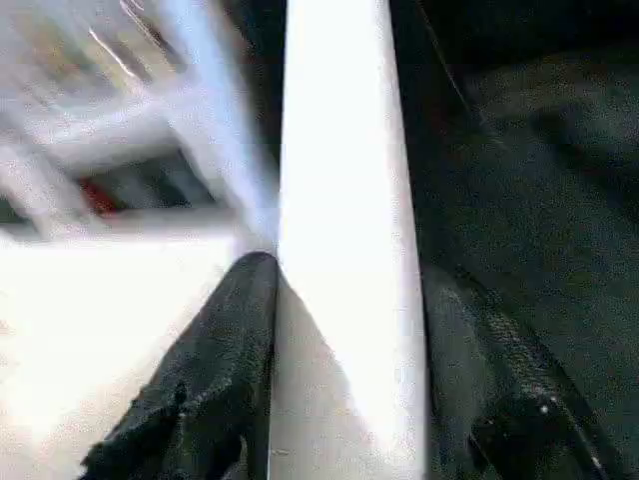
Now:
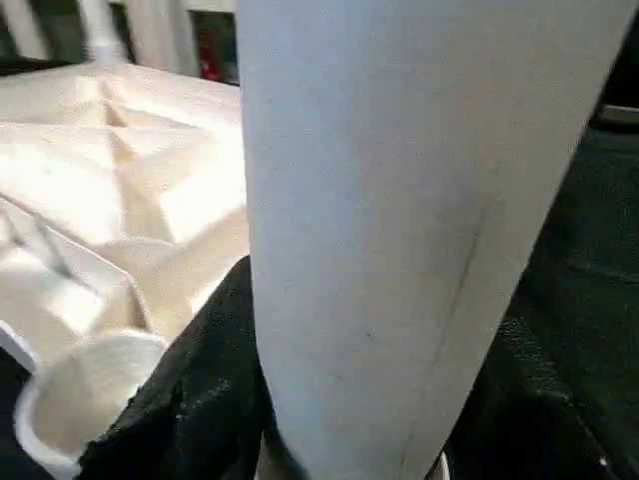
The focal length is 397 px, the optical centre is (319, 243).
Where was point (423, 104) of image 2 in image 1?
out of view
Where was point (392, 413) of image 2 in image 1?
out of view
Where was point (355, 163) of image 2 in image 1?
out of view
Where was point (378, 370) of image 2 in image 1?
out of view
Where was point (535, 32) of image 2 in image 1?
out of view
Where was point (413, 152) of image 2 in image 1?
out of view
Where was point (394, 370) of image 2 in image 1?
out of view
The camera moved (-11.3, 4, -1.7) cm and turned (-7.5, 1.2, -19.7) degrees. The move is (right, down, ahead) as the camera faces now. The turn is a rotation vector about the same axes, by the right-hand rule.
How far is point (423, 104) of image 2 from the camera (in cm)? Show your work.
Match in image 1: out of view, so can't triangulate
Depth ≈ 4.2 cm
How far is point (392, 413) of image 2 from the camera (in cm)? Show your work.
Match in image 1: out of view, so can't triangulate
Depth ≈ 6.3 cm
